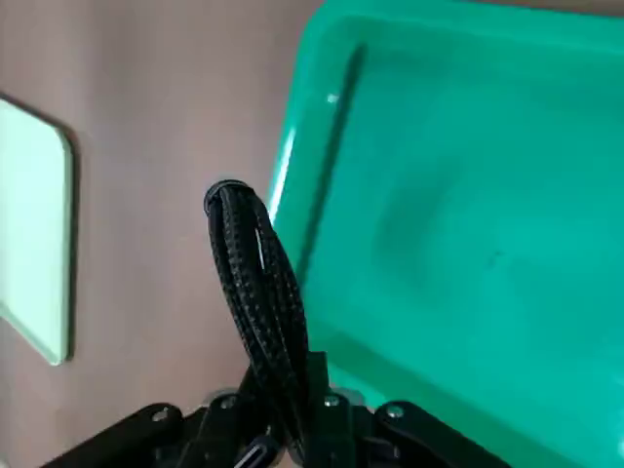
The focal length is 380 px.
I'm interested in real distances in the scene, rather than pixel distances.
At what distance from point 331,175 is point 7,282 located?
0.66 meters

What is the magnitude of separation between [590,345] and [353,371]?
0.15 metres

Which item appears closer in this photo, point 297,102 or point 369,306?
point 297,102

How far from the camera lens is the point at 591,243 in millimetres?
209

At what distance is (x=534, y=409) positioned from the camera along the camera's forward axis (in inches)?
9.58

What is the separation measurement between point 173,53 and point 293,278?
0.30m

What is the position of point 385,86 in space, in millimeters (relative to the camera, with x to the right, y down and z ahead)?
(49, -100, 253)

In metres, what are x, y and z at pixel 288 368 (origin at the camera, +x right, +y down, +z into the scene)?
(-0.008, 0.044, 0.125)

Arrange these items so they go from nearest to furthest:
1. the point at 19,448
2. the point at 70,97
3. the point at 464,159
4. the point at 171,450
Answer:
1. the point at 171,450
2. the point at 464,159
3. the point at 70,97
4. the point at 19,448

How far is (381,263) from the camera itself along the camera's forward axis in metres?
0.28

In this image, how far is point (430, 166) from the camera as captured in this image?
9.73 inches

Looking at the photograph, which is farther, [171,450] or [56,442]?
[56,442]

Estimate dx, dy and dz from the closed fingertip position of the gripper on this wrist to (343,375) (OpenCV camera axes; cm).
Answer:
(3.2, 5.3, 13.3)

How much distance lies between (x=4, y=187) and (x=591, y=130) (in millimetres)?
736

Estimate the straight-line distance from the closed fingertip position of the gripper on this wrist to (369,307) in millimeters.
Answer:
146

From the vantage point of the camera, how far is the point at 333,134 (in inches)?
10.93

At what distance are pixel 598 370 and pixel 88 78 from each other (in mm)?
534

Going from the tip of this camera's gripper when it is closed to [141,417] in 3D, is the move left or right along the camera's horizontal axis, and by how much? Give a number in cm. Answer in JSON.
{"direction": "left", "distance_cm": 3.8}

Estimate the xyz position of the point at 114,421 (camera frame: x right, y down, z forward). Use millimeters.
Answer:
(-295, 276, 555)

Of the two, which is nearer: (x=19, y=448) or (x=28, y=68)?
(x=28, y=68)

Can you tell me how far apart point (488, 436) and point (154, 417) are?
23.8 centimetres

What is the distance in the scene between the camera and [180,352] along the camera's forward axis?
1.423 ft

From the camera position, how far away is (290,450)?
12.4 centimetres

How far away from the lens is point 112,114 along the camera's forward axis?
0.41 meters

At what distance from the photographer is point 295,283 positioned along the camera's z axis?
0.14 meters

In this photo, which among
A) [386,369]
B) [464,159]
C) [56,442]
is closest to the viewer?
[464,159]

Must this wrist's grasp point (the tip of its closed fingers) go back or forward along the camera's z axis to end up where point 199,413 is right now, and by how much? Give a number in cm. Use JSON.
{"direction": "back", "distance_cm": 4.4}
